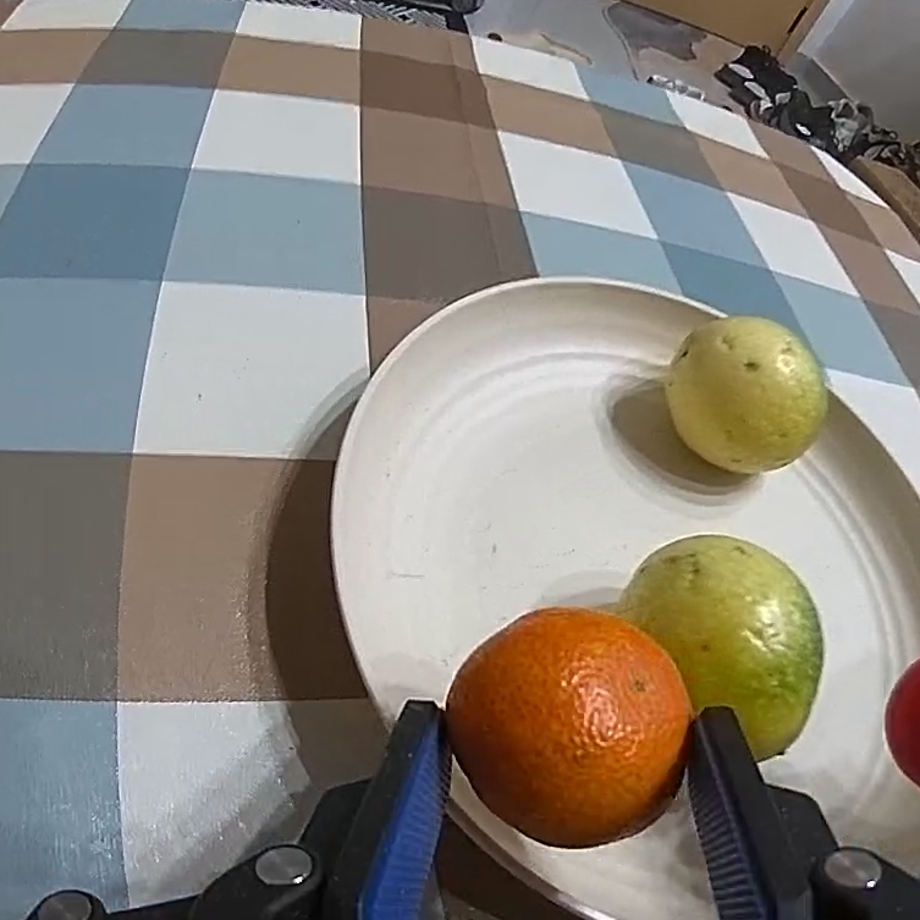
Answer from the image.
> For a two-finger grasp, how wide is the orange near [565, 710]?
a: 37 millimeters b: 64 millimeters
a
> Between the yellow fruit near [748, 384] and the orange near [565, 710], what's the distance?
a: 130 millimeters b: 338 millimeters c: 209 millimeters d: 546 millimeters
a
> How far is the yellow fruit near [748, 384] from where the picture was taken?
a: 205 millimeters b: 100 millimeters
a
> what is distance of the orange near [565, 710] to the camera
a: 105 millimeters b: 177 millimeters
a
